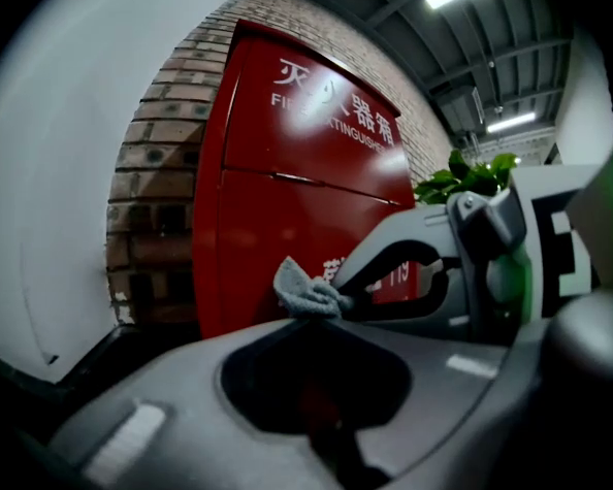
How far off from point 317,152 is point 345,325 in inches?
5.99

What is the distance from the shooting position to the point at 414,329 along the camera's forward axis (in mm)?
83

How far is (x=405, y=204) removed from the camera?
0.235 m

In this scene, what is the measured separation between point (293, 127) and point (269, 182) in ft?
0.215

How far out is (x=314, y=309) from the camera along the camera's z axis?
0.100 m

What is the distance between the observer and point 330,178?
0.148m

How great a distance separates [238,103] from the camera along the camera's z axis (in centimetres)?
9.9

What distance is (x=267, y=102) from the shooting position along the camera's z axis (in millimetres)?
112

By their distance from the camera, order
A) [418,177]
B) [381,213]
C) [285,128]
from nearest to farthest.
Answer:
1. [285,128]
2. [381,213]
3. [418,177]

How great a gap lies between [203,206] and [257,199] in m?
0.038

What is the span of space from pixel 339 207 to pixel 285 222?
0.062 metres

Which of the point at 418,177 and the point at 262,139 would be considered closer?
the point at 262,139

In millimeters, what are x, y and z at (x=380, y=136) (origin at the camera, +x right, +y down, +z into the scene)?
(121, -175, 209)

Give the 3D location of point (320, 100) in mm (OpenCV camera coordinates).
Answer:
(18, -173, 146)

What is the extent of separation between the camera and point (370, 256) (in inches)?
4.35

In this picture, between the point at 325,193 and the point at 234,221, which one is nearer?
the point at 234,221

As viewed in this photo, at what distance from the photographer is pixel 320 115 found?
144mm
